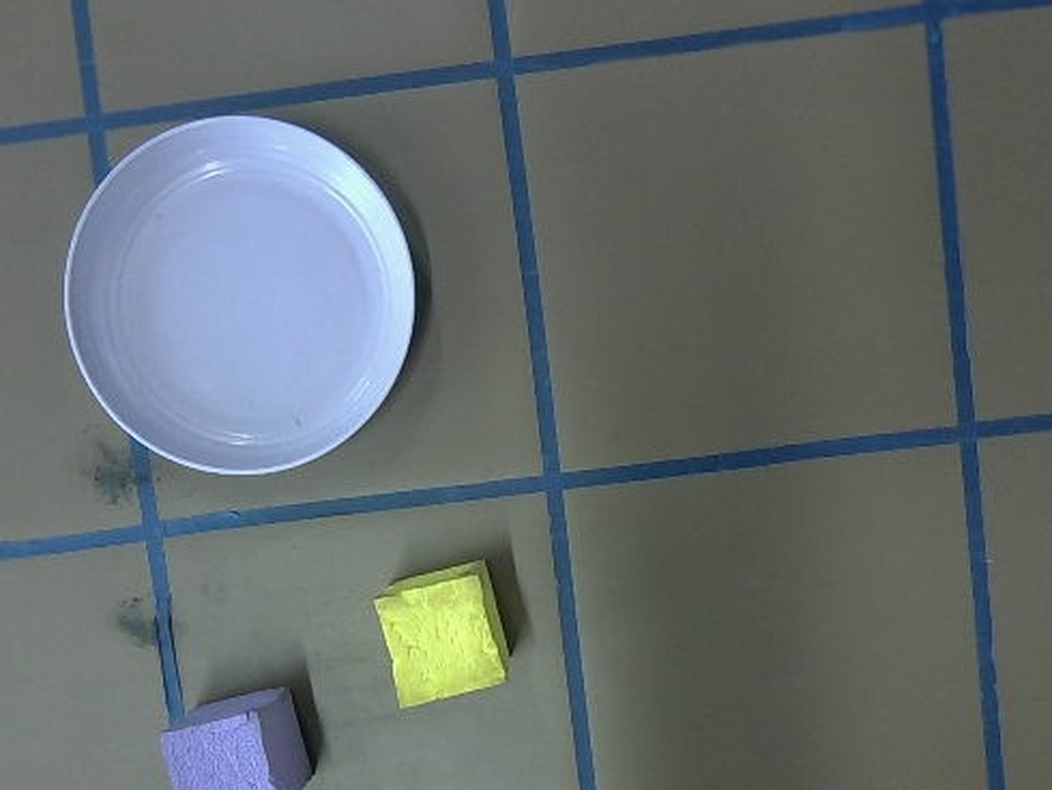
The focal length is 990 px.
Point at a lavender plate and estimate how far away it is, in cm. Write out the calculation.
Location: (239, 293)
Edge pixels: (239, 116), (239, 475)
Apparent span = 475 - 116 = 359 px
Actual span ≈ 20.1 cm
Depth = focal length * actual span / apparent span = 990 * 20.1 / 359 = 55.4 cm
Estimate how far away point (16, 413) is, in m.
0.59
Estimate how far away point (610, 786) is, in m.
0.59
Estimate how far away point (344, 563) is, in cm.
59.0
